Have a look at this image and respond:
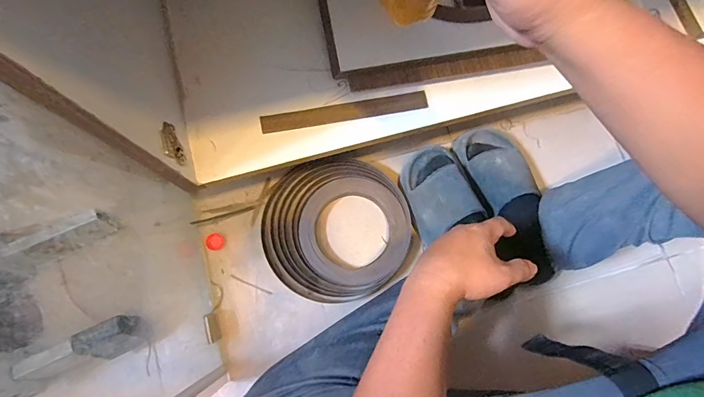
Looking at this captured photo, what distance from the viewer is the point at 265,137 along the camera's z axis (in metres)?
0.571

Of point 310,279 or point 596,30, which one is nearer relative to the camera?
point 596,30

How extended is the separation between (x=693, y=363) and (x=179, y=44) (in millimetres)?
714

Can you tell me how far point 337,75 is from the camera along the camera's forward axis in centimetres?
58.1

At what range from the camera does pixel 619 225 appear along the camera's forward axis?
0.513m

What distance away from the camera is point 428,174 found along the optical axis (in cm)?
65.6

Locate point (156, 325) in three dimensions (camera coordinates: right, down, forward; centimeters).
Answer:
(-34.1, 22.1, 68.0)

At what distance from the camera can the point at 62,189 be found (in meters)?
0.347

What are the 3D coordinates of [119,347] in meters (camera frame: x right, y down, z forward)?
(-0.357, 0.228, 0.596)

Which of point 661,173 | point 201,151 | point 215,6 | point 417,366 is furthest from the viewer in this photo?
point 215,6

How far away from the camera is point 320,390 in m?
0.395

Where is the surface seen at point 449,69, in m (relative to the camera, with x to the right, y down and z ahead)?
(0.143, -0.190, 0.572)

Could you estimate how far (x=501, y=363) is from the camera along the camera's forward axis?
0.637m

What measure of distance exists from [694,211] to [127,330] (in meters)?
0.680

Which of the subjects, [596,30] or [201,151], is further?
[201,151]

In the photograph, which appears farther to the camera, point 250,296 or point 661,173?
point 250,296

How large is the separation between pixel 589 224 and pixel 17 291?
881mm

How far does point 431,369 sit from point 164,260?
543mm

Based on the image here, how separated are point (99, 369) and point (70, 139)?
444 millimetres

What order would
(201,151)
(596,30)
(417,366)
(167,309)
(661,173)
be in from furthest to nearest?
1. (167,309)
2. (201,151)
3. (417,366)
4. (661,173)
5. (596,30)

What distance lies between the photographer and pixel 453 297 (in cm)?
36.6

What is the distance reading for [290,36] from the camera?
0.618 meters

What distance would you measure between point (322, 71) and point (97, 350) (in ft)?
1.793
